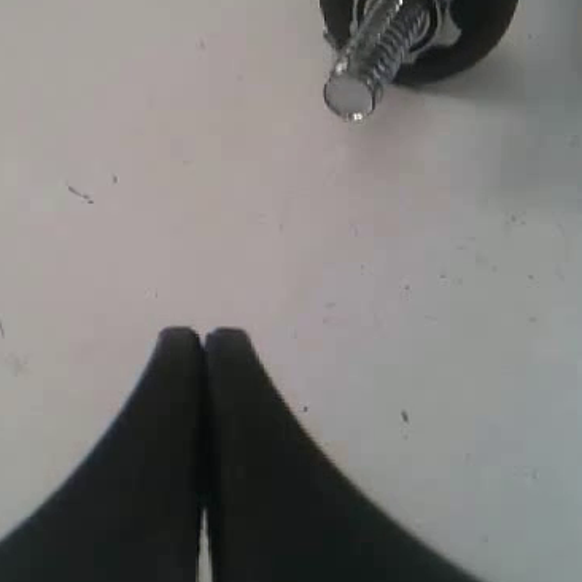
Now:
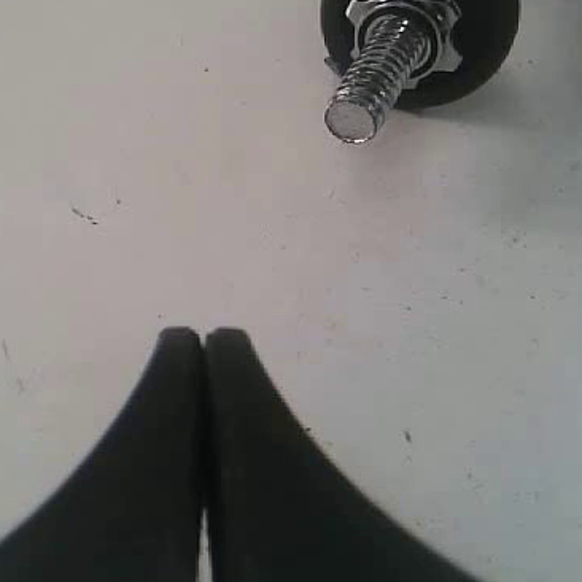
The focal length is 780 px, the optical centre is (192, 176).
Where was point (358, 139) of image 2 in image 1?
[356, 114]
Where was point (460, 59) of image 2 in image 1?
[459, 33]
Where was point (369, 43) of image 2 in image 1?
[368, 16]
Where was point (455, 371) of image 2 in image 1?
[453, 351]
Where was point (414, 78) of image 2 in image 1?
[413, 52]
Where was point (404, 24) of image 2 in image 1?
out of view
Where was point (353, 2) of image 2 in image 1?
out of view
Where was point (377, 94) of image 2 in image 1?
[376, 69]
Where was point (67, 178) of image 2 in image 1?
[60, 156]
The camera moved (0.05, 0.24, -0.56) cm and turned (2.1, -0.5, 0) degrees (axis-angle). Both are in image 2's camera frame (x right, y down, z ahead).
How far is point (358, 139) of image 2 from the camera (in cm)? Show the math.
Match in image 1: (356, 114)
Lens distortion: small
Without the rotation = (356, 114) rotated by (-2.1, 0.5, 0) degrees = (363, 143)
Disparity in x = 363 - 358 = 5 px, too small to triangulate
Estimated depth ~ 30.9 cm
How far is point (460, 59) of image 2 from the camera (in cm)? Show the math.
Match in image 1: (459, 33)
Lens distortion: small
Without the rotation = (459, 33) rotated by (-2.1, 0.5, 0) degrees = (465, 62)
Disparity in x = 465 - 460 = 5 px, too small to triangulate
Estimated depth ~ 36.1 cm
